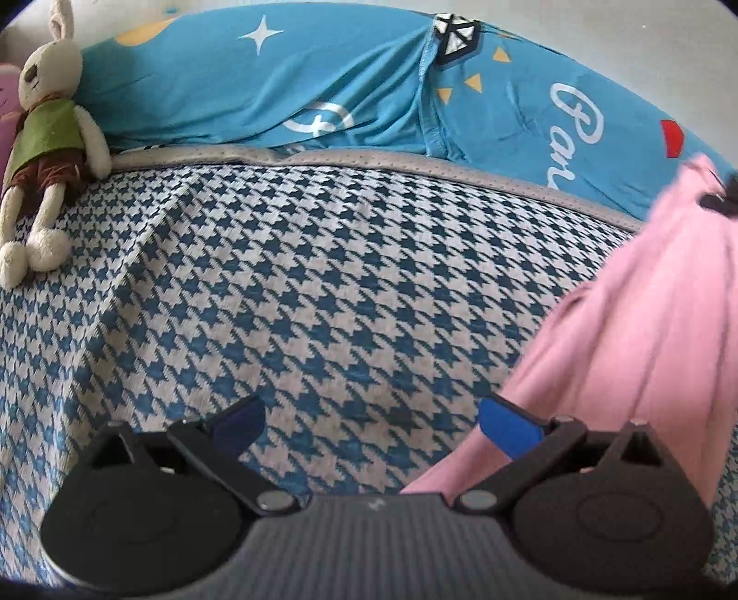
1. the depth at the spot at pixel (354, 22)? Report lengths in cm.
25.7
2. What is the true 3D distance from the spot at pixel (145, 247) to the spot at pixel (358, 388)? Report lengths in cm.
19.2
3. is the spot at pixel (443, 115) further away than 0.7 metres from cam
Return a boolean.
false
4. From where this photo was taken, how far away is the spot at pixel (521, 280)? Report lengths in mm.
247
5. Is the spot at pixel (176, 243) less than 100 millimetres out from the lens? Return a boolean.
false
